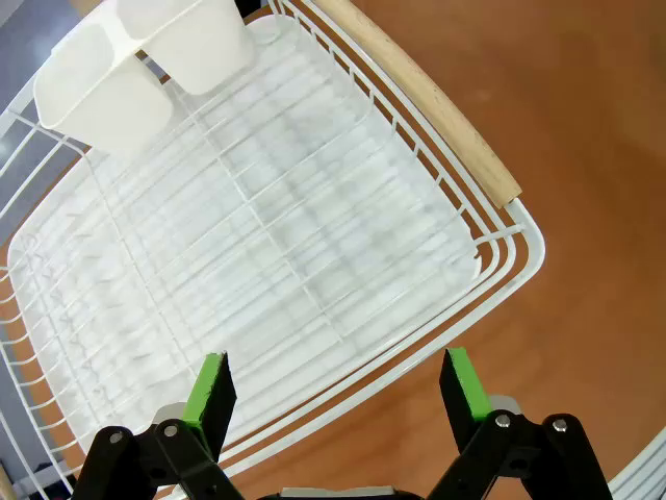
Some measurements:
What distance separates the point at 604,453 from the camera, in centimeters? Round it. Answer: 25cm, roughly.
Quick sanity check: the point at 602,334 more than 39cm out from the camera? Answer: no
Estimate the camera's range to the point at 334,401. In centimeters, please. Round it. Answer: Close to 29cm.
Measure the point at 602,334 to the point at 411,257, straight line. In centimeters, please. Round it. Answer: 19cm or so.
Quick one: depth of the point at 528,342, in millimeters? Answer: That's 273mm.
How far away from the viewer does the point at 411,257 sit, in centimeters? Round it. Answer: About 29cm from the camera.
